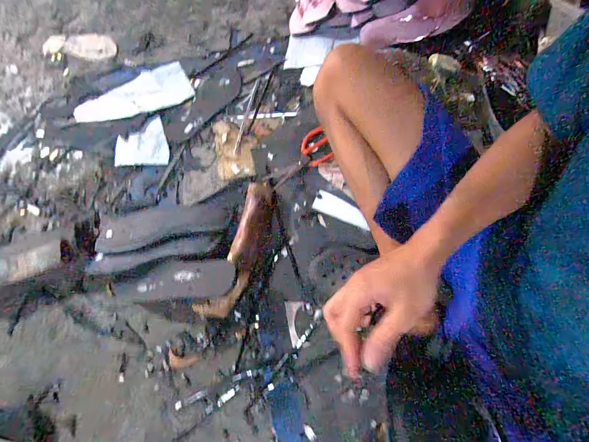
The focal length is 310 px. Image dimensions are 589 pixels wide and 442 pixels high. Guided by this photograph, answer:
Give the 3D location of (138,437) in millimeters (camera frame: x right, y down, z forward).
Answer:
(-255, 357, 541)

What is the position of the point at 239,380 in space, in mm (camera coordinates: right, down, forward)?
(-92, 276, 551)

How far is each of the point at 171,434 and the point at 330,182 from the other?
0.524 m

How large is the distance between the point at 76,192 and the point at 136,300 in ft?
1.058

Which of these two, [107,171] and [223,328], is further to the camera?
[107,171]

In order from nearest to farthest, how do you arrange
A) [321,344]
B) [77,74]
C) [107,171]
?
[321,344] → [107,171] → [77,74]

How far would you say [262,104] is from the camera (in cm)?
76.7

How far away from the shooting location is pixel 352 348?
295 millimetres

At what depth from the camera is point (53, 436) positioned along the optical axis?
53.9 cm

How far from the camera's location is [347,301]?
31.2 cm

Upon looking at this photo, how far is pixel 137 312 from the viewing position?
0.588m

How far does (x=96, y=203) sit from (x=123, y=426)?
1.442 ft

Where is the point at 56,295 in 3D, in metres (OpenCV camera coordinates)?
(-0.440, 0.137, 0.613)

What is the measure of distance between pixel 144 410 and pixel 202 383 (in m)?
0.100

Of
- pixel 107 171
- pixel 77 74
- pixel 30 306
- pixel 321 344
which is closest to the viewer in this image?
pixel 321 344

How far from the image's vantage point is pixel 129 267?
0.601 meters

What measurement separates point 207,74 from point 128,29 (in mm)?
257

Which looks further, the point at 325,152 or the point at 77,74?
the point at 77,74

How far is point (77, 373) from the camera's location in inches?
22.93

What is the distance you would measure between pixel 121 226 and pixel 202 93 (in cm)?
37.0

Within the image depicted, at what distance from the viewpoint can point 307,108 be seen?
75.0cm

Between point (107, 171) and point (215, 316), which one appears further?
point (107, 171)

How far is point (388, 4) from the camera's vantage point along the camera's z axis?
28.82 inches
